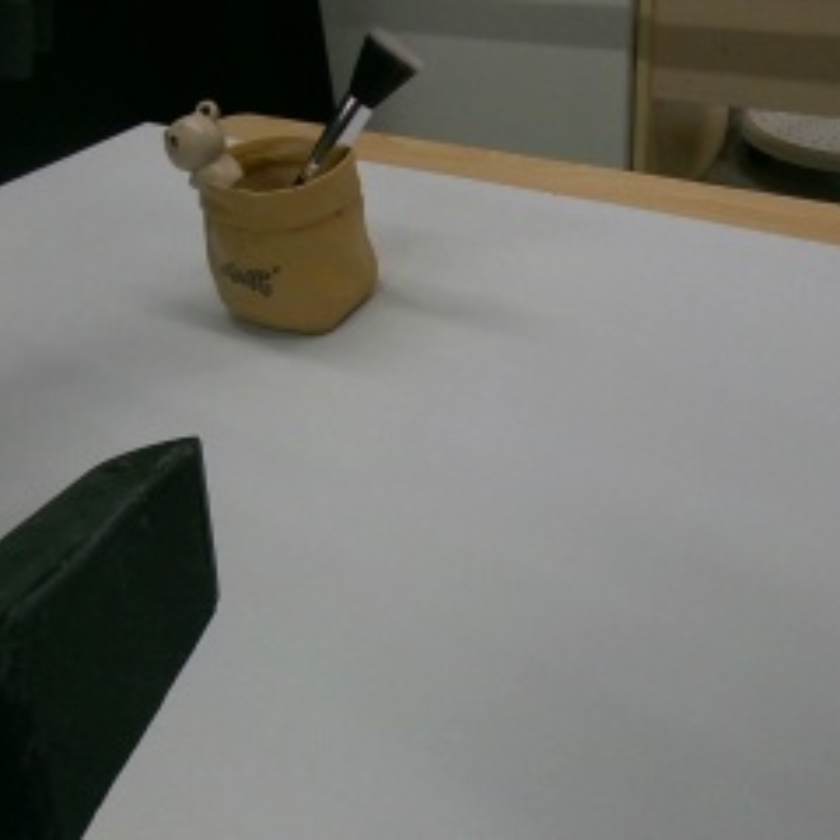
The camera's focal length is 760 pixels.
Width-wise, the tan pot comes in at 78 millimeters.
Relative to the camera, the tan pot sits at a depth of 357 millimeters.
The white table sheet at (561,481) appears at a camera distance of 292 millimeters.
